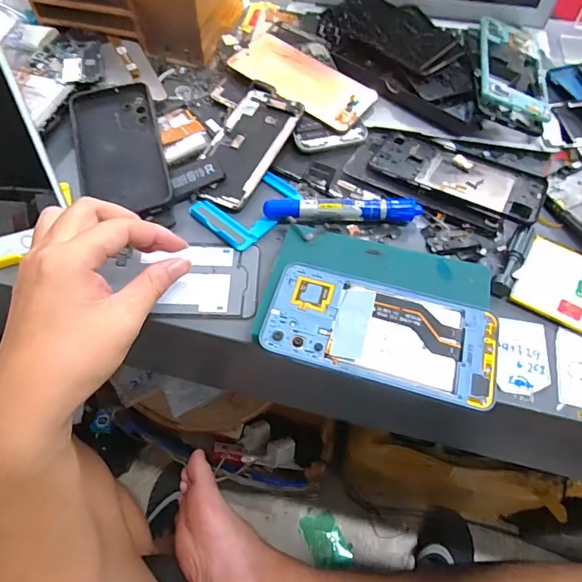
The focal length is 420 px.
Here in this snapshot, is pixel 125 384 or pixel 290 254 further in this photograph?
pixel 125 384

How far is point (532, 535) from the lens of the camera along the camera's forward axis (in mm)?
860

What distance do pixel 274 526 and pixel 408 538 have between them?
0.282m

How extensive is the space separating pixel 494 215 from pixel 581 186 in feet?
0.315

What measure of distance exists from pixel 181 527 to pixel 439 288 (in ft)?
1.493

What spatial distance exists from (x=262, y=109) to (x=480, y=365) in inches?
12.61

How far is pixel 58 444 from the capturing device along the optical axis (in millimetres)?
261

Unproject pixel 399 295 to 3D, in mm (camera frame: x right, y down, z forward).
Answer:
(79, 3, 309)

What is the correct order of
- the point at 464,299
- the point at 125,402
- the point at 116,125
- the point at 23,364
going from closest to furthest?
the point at 23,364, the point at 464,299, the point at 116,125, the point at 125,402

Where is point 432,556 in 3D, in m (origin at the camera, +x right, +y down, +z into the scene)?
(0.269, 0.505, 0.809)

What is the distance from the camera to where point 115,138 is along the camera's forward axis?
41.7 centimetres

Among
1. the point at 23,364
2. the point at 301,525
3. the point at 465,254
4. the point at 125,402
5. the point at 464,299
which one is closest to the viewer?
the point at 23,364

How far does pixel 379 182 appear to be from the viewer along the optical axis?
1.311 feet

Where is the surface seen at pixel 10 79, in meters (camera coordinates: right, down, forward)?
(-0.210, -0.158, 0.318)

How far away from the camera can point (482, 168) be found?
0.411 m

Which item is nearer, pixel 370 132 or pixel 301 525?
pixel 370 132

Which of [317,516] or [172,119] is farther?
[317,516]

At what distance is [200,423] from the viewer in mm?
719

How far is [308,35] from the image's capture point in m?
0.497

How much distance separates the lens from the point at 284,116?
1.397ft

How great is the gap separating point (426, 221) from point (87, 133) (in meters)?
0.339

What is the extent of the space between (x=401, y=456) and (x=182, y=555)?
36.7 centimetres

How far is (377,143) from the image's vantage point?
427 mm
